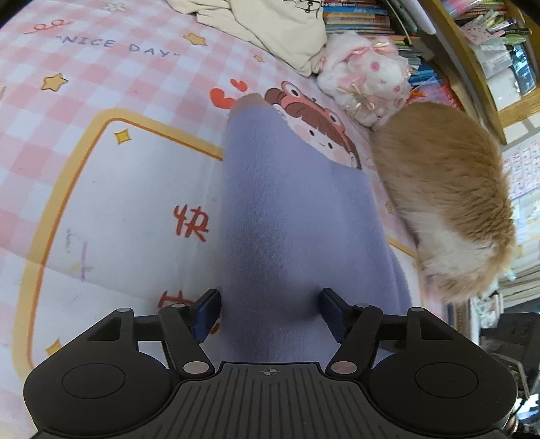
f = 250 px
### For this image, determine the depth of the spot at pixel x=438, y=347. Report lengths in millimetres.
60

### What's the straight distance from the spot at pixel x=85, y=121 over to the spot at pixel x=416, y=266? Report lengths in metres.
0.51

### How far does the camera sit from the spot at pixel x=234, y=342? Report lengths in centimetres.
11

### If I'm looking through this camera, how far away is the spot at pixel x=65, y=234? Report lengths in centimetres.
11

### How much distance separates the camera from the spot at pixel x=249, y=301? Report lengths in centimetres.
12

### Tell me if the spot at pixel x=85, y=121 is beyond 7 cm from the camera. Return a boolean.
true

